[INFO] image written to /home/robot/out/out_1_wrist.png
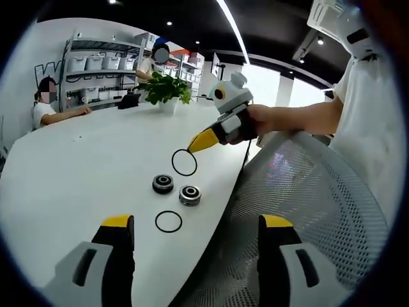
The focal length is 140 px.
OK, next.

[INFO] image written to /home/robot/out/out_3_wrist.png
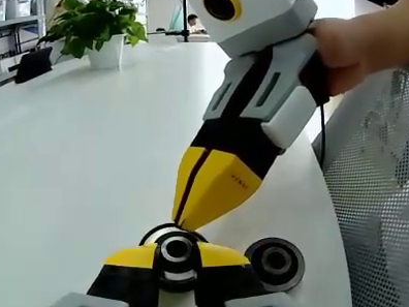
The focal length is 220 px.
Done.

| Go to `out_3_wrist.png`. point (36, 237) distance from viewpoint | 132 millimeters |
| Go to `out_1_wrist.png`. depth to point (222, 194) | 280 millimeters |
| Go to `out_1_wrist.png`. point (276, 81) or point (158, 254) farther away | Point (276, 81) |
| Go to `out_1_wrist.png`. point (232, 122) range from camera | 217 millimeters |
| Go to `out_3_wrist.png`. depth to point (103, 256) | 132 millimeters |
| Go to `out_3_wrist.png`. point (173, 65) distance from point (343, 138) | 627 millimeters |
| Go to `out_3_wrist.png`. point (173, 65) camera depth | 721 millimeters |
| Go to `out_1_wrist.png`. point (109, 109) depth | 899 millimeters |
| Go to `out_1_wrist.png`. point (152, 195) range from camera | 241 millimeters |
